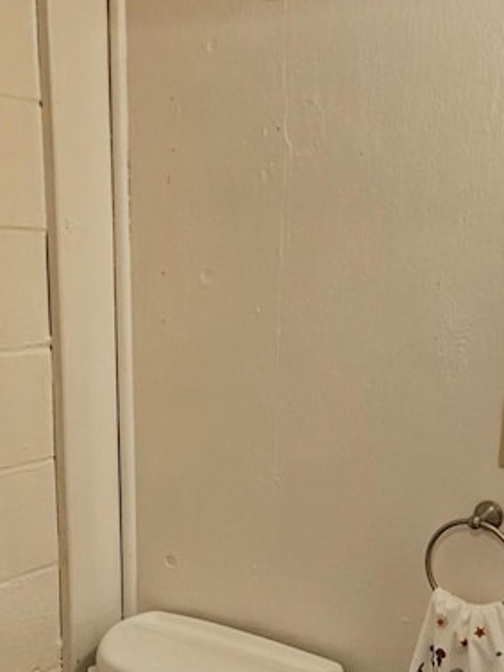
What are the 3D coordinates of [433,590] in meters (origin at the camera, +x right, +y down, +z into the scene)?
(0.31, 0.43, 1.67)

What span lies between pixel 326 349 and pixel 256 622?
56cm

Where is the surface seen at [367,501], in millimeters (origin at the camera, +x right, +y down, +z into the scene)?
(204, 292, 1766)

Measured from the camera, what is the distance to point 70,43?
1.91 metres

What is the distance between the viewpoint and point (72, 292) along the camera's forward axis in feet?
6.33

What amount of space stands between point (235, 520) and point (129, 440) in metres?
0.28

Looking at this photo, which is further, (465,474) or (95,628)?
(95,628)

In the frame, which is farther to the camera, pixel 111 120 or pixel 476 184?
pixel 111 120

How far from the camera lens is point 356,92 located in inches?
68.7

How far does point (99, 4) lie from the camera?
1961mm

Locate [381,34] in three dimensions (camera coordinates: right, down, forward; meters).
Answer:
(0.21, -0.48, 1.71)

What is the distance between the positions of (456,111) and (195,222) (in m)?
0.53

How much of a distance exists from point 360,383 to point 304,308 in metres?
0.17

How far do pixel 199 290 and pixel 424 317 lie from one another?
1.51ft

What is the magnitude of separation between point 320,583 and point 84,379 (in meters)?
0.59

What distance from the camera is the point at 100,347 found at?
1995 mm

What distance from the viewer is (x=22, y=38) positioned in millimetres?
1855

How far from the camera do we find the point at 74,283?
1936 millimetres

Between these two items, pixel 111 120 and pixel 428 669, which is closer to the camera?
pixel 428 669

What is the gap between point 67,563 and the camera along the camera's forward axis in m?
1.94

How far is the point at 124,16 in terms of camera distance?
1.98 metres
